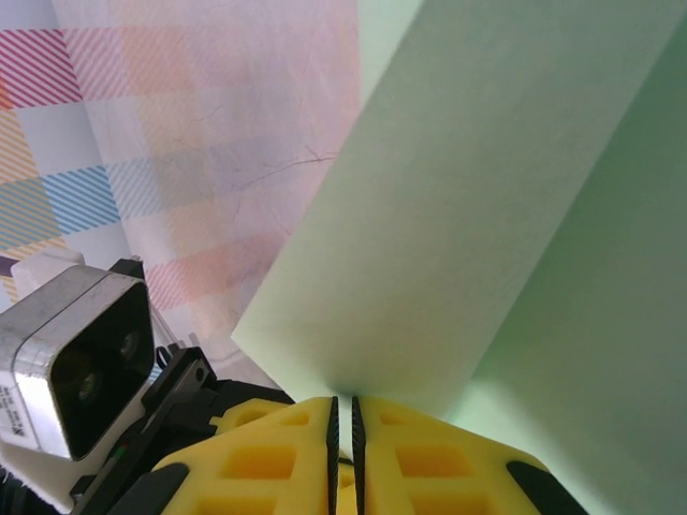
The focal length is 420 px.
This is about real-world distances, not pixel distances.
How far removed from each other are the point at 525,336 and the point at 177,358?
0.154 meters

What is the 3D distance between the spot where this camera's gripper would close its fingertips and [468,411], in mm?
33

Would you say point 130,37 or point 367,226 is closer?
point 367,226

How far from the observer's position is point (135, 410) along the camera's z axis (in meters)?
0.161

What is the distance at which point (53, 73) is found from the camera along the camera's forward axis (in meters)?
0.527

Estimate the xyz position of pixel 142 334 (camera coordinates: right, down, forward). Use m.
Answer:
(-0.067, 0.026, 0.143)

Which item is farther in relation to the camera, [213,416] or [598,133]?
[213,416]

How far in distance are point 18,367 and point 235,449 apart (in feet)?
0.235

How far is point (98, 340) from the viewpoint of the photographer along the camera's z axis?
119 mm

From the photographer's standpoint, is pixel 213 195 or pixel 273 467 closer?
pixel 273 467

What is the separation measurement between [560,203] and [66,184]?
65.5 centimetres

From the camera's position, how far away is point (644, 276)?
0.062m

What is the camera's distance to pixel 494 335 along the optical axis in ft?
0.272

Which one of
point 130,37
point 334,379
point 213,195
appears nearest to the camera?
point 334,379

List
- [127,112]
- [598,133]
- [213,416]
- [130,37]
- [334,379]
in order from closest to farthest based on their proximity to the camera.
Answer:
[598,133] < [334,379] < [213,416] < [130,37] < [127,112]

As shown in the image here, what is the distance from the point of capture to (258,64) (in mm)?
136

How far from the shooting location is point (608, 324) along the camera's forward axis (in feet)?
0.225

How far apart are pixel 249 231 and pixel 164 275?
27.0cm

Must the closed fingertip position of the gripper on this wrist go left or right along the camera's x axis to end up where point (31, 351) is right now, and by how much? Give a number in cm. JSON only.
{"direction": "left", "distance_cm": 7.7}

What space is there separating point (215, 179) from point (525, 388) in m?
0.168

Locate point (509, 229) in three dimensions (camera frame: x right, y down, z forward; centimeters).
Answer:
(2.9, -0.5, 7.1)

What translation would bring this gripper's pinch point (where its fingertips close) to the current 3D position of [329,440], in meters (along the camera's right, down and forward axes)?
(-0.003, -0.003, -0.019)

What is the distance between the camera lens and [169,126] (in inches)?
9.52

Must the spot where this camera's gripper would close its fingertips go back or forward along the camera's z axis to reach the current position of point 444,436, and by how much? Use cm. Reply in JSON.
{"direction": "back", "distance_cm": 2.2}

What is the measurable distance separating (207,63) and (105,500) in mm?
159

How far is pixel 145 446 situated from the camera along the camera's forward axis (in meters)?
0.145

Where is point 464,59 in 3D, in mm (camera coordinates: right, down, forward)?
(19, -31, 64)
